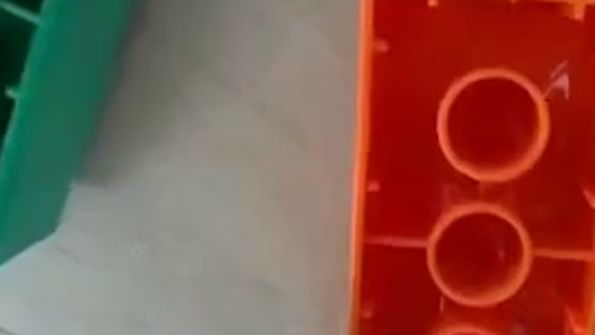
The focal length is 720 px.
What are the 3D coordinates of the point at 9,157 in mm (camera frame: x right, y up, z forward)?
(-35, 1, 98)

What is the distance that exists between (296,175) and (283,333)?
0.029m

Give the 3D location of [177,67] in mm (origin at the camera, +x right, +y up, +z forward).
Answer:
(-18, 15, 122)

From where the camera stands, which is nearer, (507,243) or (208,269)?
(507,243)

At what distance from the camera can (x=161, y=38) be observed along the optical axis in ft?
0.395

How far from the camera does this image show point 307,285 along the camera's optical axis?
126mm

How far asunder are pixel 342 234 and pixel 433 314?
0.029m

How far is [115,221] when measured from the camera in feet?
0.425

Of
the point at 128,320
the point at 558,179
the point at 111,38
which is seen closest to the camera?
the point at 558,179

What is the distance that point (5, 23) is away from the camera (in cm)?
10.0

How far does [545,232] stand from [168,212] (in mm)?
65

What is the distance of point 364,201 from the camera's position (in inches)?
3.68

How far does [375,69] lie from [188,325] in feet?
0.204

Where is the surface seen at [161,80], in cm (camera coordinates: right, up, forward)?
(-2.1, 1.3, 12.2)

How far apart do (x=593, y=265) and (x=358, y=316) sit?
1.26 inches

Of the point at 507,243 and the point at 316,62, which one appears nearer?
the point at 507,243

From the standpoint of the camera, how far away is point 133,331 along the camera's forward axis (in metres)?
0.134

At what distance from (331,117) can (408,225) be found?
0.029 metres

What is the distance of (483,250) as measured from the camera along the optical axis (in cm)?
9.4

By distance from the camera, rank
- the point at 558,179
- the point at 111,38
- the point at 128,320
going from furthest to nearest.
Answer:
the point at 128,320
the point at 111,38
the point at 558,179

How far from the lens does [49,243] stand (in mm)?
132

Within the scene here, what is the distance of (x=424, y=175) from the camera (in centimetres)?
9.7

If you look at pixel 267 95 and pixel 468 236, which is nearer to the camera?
pixel 468 236
